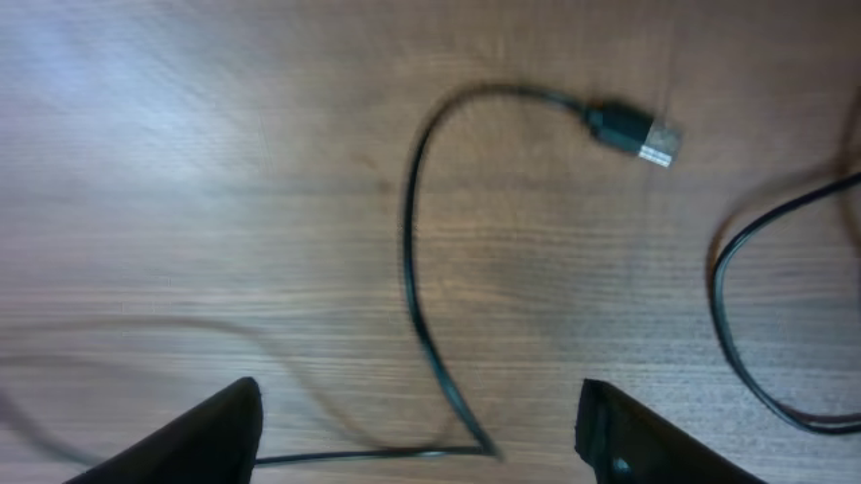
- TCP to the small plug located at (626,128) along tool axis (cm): 9
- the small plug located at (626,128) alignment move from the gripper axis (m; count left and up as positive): (-0.07, 0.04)
